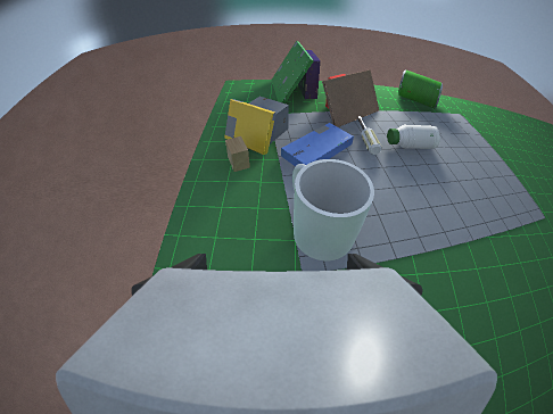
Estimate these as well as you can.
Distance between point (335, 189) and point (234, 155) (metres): 0.170 m
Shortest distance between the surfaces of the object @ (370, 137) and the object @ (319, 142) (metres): 0.020 m
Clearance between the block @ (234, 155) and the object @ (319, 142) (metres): 0.059 m
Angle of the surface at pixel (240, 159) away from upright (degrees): 0 degrees
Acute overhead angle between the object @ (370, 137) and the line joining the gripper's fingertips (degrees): 87 degrees
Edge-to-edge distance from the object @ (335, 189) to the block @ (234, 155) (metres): 0.103 m
